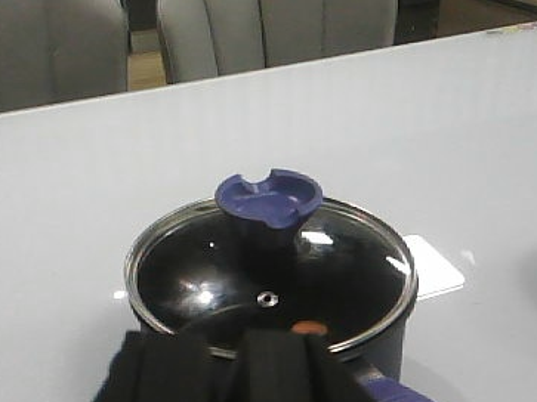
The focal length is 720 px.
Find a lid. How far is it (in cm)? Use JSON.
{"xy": [339, 281], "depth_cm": 40.6}
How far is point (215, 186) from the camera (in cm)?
70.7
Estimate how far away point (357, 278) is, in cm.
41.2
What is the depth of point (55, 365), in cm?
48.9
